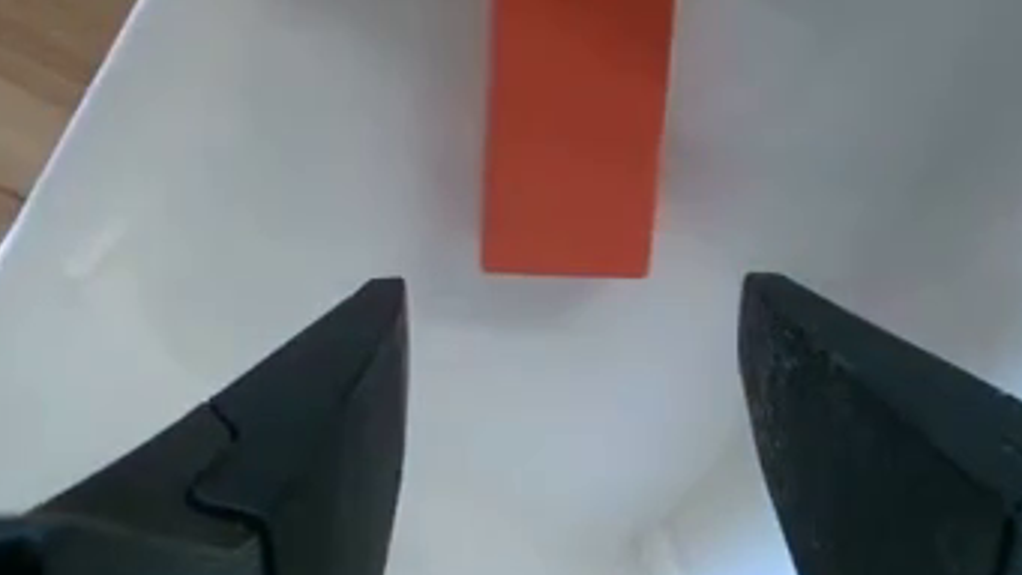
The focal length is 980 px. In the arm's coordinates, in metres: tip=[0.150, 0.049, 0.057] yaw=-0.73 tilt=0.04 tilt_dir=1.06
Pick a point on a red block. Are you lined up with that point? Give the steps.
Red block: at (579, 91)
Going straight down, the gripper lands at: (562, 161)
Offset right in the image: about 0.003 m
Offset up in the image: about 0.012 m
Image right, in the arm's axes = (cos(yaw), sin(yaw)) = (cos(-0.73), sin(-0.73)) = (0.745, -0.667)
Image up, in the arm's axes = (-sin(yaw), cos(yaw)) = (0.667, 0.745)
Move = offset right * image right + offset up * image up = 0.003 * (0.745, -0.667) + 0.012 * (0.667, 0.745) = (0.010, 0.007) m
New position = tip + move = (0.150, 0.049) + (0.010, 0.007) = (0.160, 0.056) m
Length of the move = sqrt(0.010^2 + 0.007^2) = 0.012 m
Lined up (within 0.02 m)? 0.012 < 0.02, so yes
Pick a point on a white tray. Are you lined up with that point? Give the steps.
White tray: at (954, 1)
Going straight down, the gripper lands at: (562, 161)
Offset right in the image: about 0.069 m
Offset up in the image: about 0.023 m
Image right, in the arm's axes = (cos(yaw), sin(yaw)) = (cos(-0.73), sin(-0.73)) = (0.745, -0.667)
Image up, in the arm's axes = (-sin(yaw), cos(yaw)) = (0.667, 0.745)
Move = offset right * image right + offset up * image up = 0.069 * (0.745, -0.667) + 0.023 * (0.667, 0.745) = (0.067, -0.029) m
New position = tip + move = (0.150, 0.049) + (0.067, -0.029) = (0.217, 0.020) m
Length of the move = sqrt(0.067^2 + (-0.029)^2) = 0.073 m
Lined up (within 0.02 m)? 0.073 >= 0.02, so no
